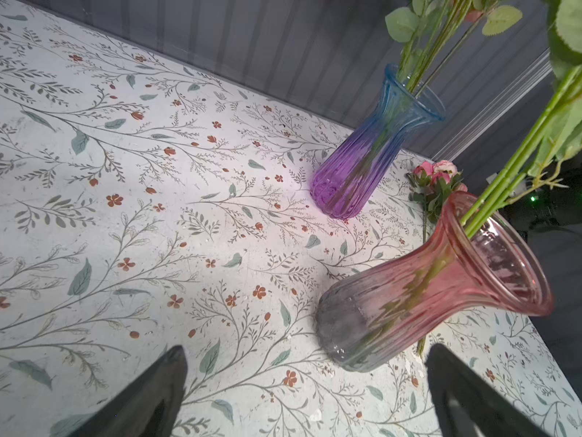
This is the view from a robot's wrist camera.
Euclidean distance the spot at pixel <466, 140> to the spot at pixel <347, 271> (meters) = 0.706
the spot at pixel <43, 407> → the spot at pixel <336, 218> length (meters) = 0.384
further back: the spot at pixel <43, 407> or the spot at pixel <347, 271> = spot at pixel <347, 271>
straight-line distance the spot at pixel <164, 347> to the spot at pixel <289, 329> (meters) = 0.133
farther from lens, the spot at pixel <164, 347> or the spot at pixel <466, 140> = spot at pixel <466, 140>
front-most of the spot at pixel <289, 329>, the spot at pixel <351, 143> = spot at pixel <289, 329>
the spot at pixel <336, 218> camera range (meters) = 0.438
